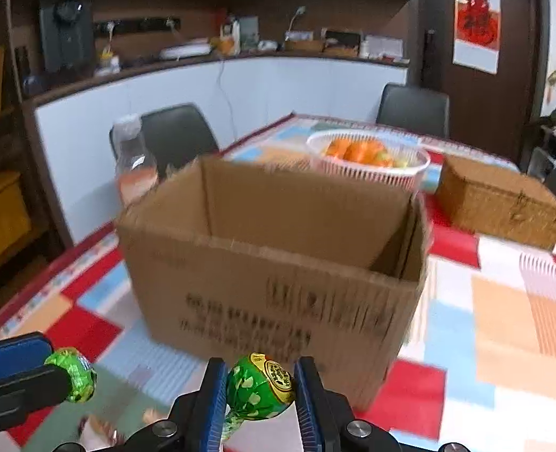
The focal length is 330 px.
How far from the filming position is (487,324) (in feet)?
1.09

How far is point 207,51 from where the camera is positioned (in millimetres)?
1428

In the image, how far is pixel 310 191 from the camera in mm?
322

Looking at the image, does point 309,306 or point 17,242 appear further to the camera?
point 17,242

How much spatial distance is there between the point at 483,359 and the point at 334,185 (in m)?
0.25

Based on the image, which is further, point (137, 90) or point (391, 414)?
point (137, 90)

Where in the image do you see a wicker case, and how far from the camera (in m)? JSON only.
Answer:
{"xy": [499, 202], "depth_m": 0.472}

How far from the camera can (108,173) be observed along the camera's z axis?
1070 mm

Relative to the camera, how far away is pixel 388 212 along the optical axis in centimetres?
30.1

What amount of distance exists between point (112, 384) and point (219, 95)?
1.58m

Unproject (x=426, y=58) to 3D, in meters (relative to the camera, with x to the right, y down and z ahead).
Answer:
(1.045, -1.226, 1.942)

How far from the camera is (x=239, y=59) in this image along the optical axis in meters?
1.68

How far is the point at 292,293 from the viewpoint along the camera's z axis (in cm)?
20.0

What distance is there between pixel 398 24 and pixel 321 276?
223.0 cm

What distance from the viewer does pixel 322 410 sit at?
0.08 meters

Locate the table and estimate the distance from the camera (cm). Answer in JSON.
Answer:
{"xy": [521, 317], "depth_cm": 33.8}

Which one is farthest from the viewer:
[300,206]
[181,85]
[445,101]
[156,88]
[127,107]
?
[445,101]

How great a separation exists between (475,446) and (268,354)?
0.698 ft

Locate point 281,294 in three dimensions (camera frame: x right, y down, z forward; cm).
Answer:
(0.3, 4.3, 20.4)

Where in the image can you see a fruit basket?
(367, 160)
